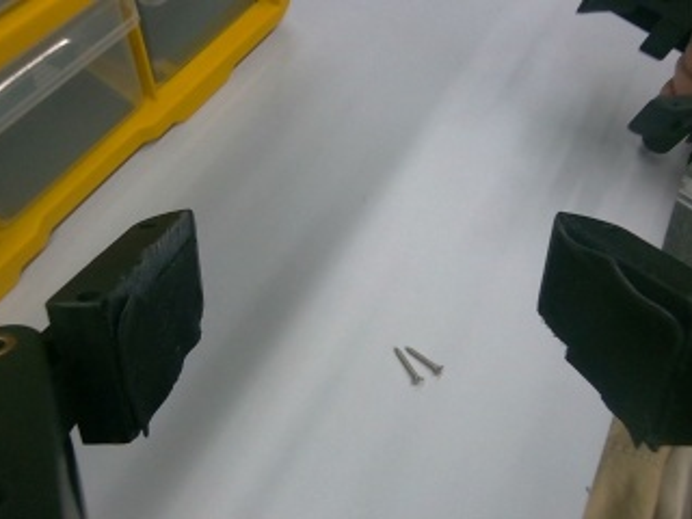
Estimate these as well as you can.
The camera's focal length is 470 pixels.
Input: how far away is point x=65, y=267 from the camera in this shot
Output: 26.3 centimeters
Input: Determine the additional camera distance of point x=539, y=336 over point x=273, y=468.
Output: 5.7 centimeters
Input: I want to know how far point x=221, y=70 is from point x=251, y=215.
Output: 10.6 centimeters
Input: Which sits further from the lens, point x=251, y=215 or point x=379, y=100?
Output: point x=379, y=100
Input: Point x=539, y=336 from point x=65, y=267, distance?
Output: 28.9 centimeters
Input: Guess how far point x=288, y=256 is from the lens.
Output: 29.2 centimeters
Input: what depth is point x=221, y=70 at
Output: 31.9 centimeters
